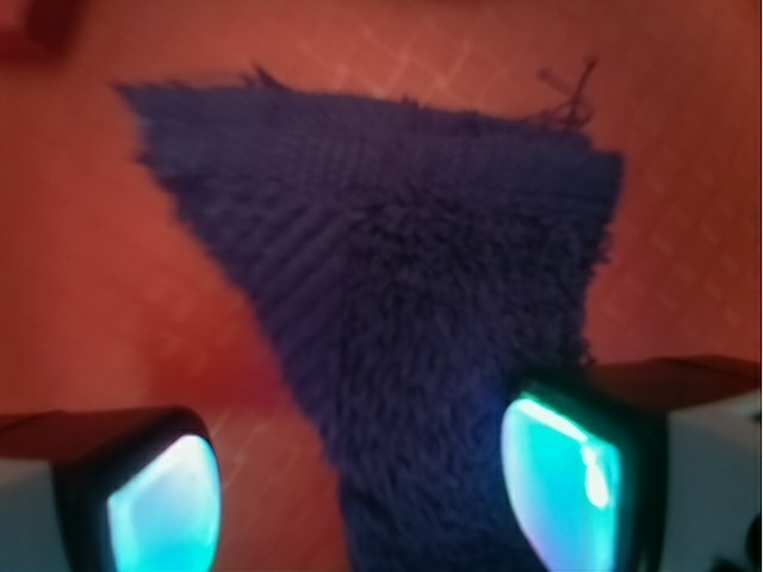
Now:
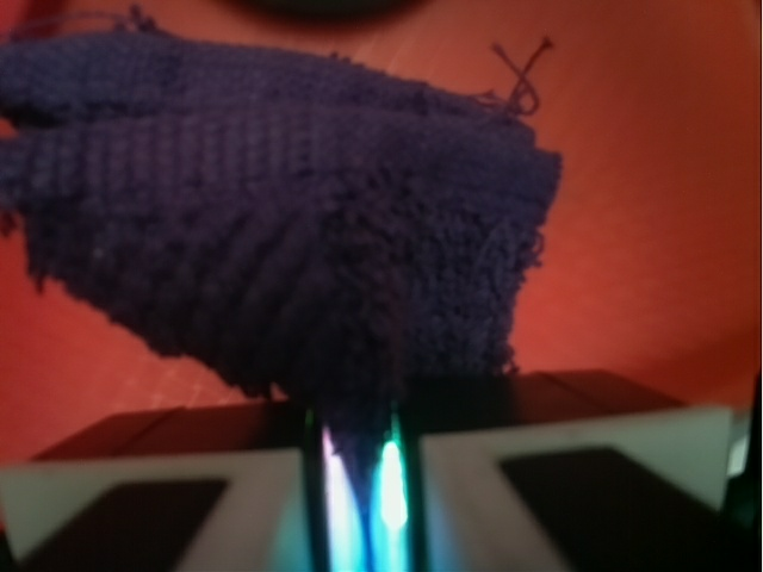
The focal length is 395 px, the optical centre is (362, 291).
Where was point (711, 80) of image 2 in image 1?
out of view
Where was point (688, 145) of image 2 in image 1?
out of view
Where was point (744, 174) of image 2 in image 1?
out of view
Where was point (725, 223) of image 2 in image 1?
out of view
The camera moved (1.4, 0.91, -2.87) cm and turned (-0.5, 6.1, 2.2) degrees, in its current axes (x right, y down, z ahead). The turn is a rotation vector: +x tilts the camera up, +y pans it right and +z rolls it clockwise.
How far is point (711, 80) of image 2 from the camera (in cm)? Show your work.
In image 1: out of view, so can't triangulate
Depth ≈ 11.9 cm
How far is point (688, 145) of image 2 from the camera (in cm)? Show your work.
In image 1: out of view, so can't triangulate
Depth ≈ 12.1 cm
